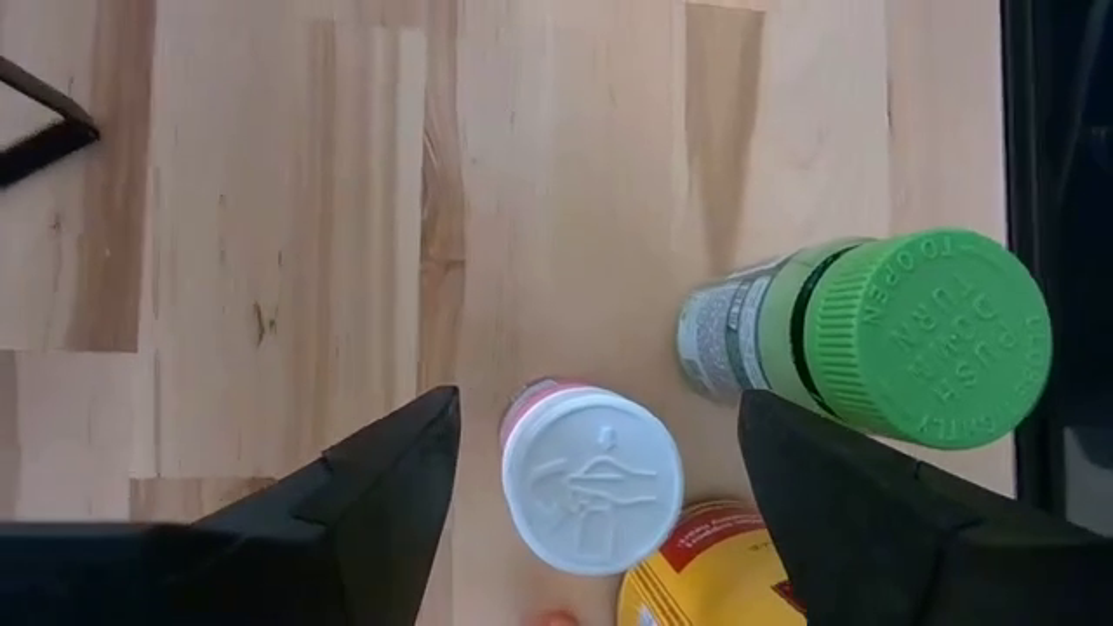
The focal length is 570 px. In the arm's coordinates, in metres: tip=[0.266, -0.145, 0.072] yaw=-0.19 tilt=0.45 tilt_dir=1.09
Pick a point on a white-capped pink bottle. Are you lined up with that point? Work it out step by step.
White-capped pink bottle: at (588, 479)
Spot straight below the gripper: (598, 410)
Error right in the image ~ -0.002 m
Error up in the image ~ -0.015 m
Image right, in the arm's axes = (cos(yaw), sin(yaw)) = (cos(-0.19), sin(-0.19)) = (0.982, -0.189)
Image up, in the arm's axes = (-sin(yaw), cos(yaw)) = (0.189, 0.982)
Move = error right * image right + error up * image up = -0.002 * (0.982, -0.189) + (-0.015) * (0.189, 0.982) = (-0.005, -0.014) m
Target = tip + move = (0.266, -0.145) + (-0.005, -0.014) = (0.261, -0.159) m
Length of the move = sqrt((-0.005)**2 + (-0.014)**2) = 0.015 m
Lined up (within 0.02 m)? 0.015 < 0.02, so yes
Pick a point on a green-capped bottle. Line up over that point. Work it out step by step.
Green-capped bottle: at (870, 339)
Spot straight below the gripper: (598, 410)
Error right in the image ~ 0.050 m
Error up in the image ~ 0.015 m
Image right, in the arm's axes = (cos(yaw), sin(yaw)) = (cos(-0.19), sin(-0.19)) = (0.982, -0.189)
Image up, in the arm's axes = (-sin(yaw), cos(yaw)) = (0.189, 0.982)
Move = error right * image right + error up * image up = 0.050 * (0.982, -0.189) + 0.015 * (0.189, 0.982) = (0.052, 0.005) m
Target = tip + move = (0.266, -0.145) + (0.052, 0.005) = (0.318, -0.140) m
Length of the move = sqrt(0.052**2 + 0.005**2) = 0.052 m
Lined up before the move (within 0.02 m)? 0.052 >= 0.02, so no
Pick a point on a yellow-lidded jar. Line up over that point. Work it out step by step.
Yellow-lidded jar: at (710, 571)
Spot straight below the gripper: (598, 410)
Error right in the image ~ 0.040 m
Error up in the image ~ -0.049 m
Image right, in the arm's axes = (cos(yaw), sin(yaw)) = (cos(-0.19), sin(-0.19)) = (0.982, -0.189)
Image up, in the arm's axes = (-sin(yaw), cos(yaw)) = (0.189, 0.982)
Move = error right * image right + error up * image up = 0.040 * (0.982, -0.189) + (-0.049) * (0.189, 0.982) = (0.030, -0.056) m
Target = tip + move = (0.266, -0.145) + (0.030, -0.056) = (0.296, -0.201) m
Length of the move = sqrt(0.030**2 + (-0.056)**2) = 0.064 m
Lined up before the move (within 0.02 m)? 0.064 >= 0.02, so no
